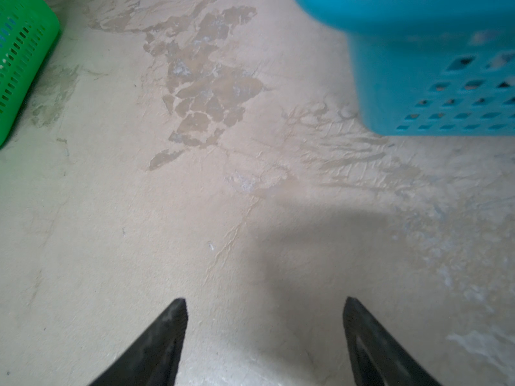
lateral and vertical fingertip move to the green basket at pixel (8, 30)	left: 11in, then up: 5in
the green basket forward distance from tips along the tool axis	9in
